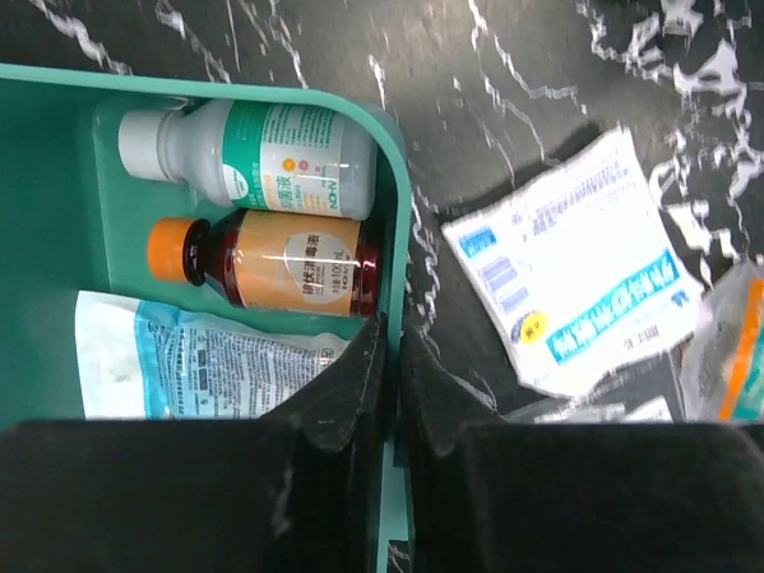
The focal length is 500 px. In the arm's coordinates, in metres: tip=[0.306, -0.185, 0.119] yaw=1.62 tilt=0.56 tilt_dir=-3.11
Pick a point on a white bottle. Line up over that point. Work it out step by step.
White bottle: pixel (301, 158)
Going straight down, the gripper lands at: (394, 245)
Gap right in the picture ≈ -0.034 m
Gap up in the picture ≈ 0.047 m
Picture right, in the arm's axes = (cos(yaw), sin(yaw)) = (cos(1.62), sin(1.62)) = (-0.049, 0.999)
Picture up, in the arm's axes = (-sin(yaw), cos(yaw)) = (-0.999, -0.049)
Move = gap right × picture right + gap up × picture up = -0.034 × (-0.049, 0.999) + 0.047 × (-0.999, -0.049) = (-0.045, -0.036) m
Target = tip + move = (0.306, -0.185) + (-0.045, -0.036) = (0.261, -0.221) m
Distance to move = √((-0.045)² + (-0.036)²) = 0.058 m
Lined up to begin with (within 0.02 m)? 0.058 ≥ 0.02, so no
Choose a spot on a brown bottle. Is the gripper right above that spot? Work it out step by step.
Brown bottle: pixel (264, 259)
Going straight down, the gripper lands at: (394, 245)
Gap right in the picture ≈ -0.052 m
Gap up in the picture ≈ 0.007 m (measured parallel to the ground, though from here the point appears below the landing spot)
Picture right, in the arm's axes = (cos(yaw), sin(yaw)) = (cos(1.62), sin(1.62)) = (-0.049, 0.999)
Picture up, in the arm's axes = (-sin(yaw), cos(yaw)) = (-0.999, -0.049)
Move = gap right × picture right + gap up × picture up = -0.052 × (-0.049, 0.999) + 0.007 × (-0.999, -0.049) = (-0.004, -0.052) m
Target = tip + move = (0.306, -0.185) + (-0.004, -0.052) = (0.302, -0.237) m
Distance to move = √((-0.004)² + (-0.052)²) = 0.052 m
Lined up (within 0.02 m)? 0.052 ≥ 0.02, so no
